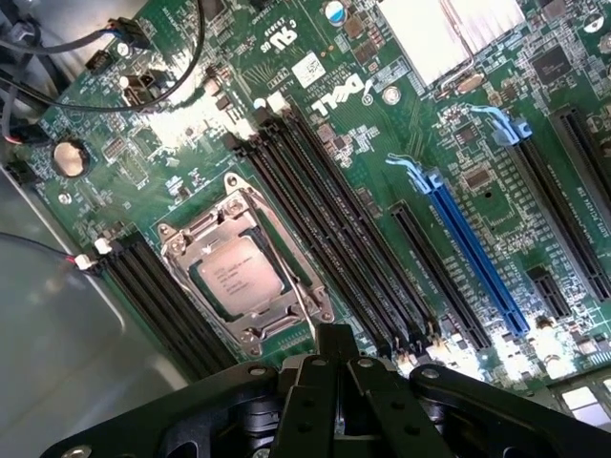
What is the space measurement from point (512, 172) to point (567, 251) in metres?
0.048

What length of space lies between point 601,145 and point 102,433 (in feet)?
0.687

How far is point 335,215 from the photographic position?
198 millimetres

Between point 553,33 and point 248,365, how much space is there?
17.9cm

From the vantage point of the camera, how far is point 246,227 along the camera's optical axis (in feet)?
0.678

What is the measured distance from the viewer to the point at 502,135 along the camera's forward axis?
6.42 inches

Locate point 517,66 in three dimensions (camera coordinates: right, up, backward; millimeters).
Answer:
(93, 73, -163)

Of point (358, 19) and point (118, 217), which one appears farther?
point (118, 217)

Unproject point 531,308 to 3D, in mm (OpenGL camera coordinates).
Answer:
(119, -40, -195)

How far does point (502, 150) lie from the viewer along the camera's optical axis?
17.5cm

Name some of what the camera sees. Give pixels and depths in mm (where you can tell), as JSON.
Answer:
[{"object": "motherboard", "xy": [381, 143], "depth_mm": 186}, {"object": "loose black cable", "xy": [200, 44]}, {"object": "cpu", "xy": [241, 278], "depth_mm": 218}]

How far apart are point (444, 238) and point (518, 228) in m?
0.035

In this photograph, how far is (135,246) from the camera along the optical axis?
23.2 centimetres

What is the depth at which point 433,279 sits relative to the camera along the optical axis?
0.195 m

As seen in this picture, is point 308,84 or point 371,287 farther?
point 371,287

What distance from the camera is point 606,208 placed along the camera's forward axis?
17.1cm

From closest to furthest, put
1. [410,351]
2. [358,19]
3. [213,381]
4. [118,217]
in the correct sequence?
[213,381]
[358,19]
[410,351]
[118,217]

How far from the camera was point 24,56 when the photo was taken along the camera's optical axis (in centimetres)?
23.3
